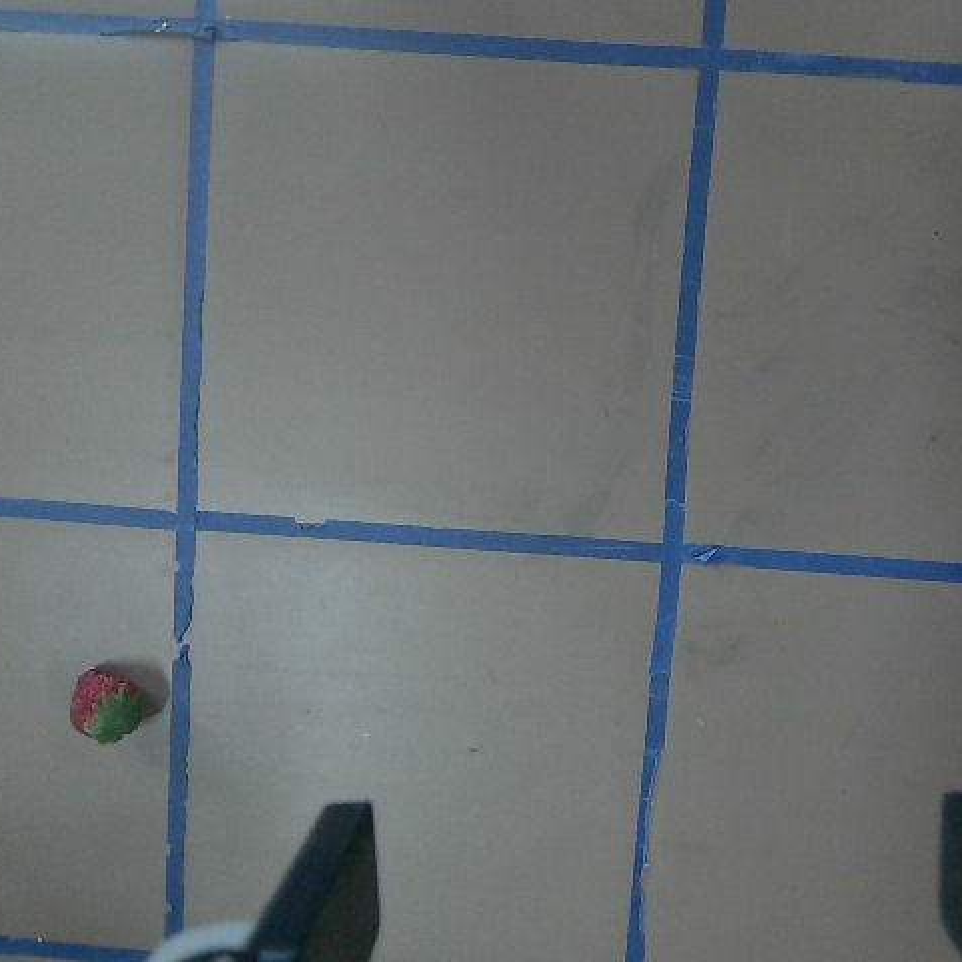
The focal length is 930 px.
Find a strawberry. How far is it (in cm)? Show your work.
Pixel: (109, 706)
Endpoints: (74, 691), (137, 722)
Size in pixels = sqrt((137 - 74)**2 + (722 - 691)**2) = 70 px
Real size ~ 3.3 cm
Distance = focal length * real size / size in pixels = 930 * 3.3 / 70 = 43.8 cm
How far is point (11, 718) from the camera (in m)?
0.480
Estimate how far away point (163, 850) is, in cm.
48.6
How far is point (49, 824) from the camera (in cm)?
48.5
